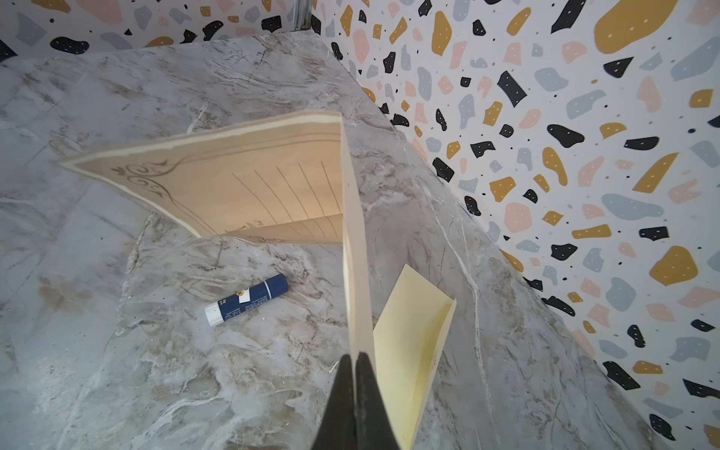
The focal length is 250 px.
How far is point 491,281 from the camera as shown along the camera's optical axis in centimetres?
48.4

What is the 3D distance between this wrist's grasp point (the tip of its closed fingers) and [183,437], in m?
0.292

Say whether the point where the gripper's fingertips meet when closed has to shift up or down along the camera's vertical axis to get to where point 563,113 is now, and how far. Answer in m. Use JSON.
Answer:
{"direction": "up", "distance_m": 0.207}

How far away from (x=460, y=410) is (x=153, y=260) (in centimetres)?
46.1

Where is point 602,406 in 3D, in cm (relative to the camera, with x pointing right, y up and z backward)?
(43.5, -30.1, -44.2)

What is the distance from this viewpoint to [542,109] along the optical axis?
0.405 meters

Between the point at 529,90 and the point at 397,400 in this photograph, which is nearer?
the point at 397,400

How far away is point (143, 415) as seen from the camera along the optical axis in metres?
0.261

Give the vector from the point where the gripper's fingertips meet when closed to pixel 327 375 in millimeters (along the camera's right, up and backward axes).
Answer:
(-34, -136, -235)

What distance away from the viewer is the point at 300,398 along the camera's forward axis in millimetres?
310

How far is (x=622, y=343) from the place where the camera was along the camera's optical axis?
1.492ft

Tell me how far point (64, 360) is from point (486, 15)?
0.693 m

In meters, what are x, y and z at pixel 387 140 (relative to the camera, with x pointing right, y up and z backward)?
(0.075, 0.173, -0.568)

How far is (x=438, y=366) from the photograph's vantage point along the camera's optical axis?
0.380 meters

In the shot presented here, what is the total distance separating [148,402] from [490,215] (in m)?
0.611

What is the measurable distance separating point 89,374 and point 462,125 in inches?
25.28

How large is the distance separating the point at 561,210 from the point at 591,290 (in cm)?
15.1

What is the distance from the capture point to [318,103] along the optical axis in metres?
0.550

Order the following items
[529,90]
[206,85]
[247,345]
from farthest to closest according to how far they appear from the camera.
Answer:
[206,85] > [529,90] > [247,345]

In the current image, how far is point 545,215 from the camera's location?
0.465 meters

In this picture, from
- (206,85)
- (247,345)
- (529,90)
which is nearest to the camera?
(247,345)

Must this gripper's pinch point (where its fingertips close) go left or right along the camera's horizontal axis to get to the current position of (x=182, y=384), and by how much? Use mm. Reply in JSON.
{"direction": "left", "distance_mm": 190}

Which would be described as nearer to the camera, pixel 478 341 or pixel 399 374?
pixel 399 374

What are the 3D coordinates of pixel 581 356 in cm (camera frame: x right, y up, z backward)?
(42.7, -23.5, -47.4)

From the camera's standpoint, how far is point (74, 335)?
271 millimetres

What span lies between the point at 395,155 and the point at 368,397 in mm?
523

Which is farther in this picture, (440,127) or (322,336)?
(440,127)
